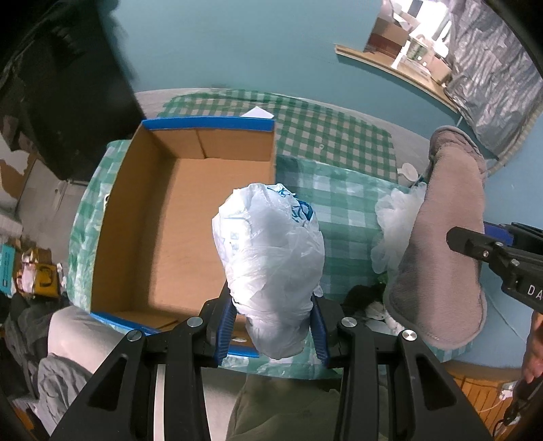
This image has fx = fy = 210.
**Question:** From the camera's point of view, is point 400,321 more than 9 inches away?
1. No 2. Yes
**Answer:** 1

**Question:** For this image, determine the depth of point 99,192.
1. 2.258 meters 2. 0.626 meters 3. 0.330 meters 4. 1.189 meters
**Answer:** 3

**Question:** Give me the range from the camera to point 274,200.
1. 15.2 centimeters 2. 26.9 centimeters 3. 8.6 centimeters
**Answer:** 3

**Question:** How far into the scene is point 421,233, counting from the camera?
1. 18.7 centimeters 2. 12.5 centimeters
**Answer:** 2

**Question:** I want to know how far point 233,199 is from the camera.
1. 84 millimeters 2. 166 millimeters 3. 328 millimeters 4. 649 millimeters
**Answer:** 1

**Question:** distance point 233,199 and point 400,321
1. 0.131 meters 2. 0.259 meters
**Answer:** 1

